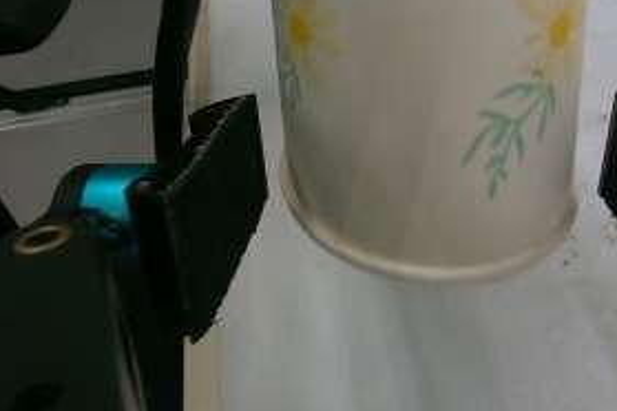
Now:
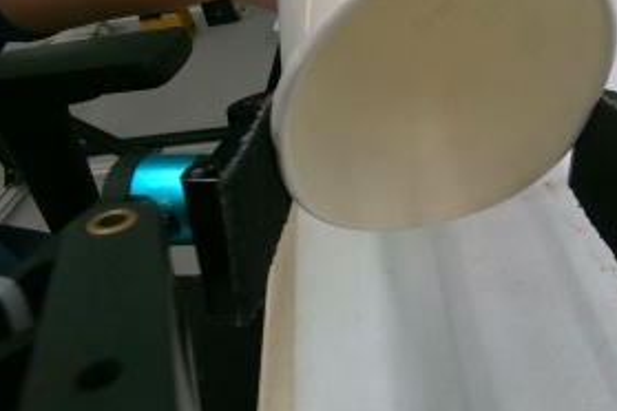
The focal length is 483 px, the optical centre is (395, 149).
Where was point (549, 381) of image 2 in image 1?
[498, 377]
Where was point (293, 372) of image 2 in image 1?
[219, 397]
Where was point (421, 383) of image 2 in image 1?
[363, 394]
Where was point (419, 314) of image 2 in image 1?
[357, 313]
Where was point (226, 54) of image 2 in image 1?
out of view
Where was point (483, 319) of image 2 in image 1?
[426, 312]
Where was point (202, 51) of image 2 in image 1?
out of view
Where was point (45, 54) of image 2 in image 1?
out of view
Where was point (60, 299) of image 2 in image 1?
on the gripper
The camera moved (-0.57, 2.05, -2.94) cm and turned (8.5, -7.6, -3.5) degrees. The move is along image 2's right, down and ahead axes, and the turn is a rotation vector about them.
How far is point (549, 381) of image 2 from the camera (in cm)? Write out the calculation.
Match in image 1: (498, 377)
Lens distortion: small
Without the rotation = (498, 377) rotated by (-8.5, 7.6, 3.5) degrees = (562, 492)
Shift in y = 492 − 381 = 111 px
Pixels from centre = 492 − 149 = 343 px
Depth = (focal length × move down − pixels from centre × move ahead) / shift = (483 × 2.05 − 343 × (-2.94)) / 111 = (990.15 − (-1008.42)) / 111 = 1998.57 / 111 = 18.0 cm
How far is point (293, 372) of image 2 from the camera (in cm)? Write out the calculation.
Match in image 1: (219, 397)
Lens distortion: small
Without the rotation = (219, 397) rotated by (-8.5, 7.6, 3.5) degrees = (259, 472)
Shift in y = 472 − 372 = 100 px
Pixels from centre = 472 − 149 = 323 px
Depth = (focal length × move down − pixels from centre × move ahead) / shift = (483 × 2.05 − 323 × (-2.94)) / 100 = (990.15 − (-949.62)) / 100 = 1939.77 / 100 = 19.4 cm
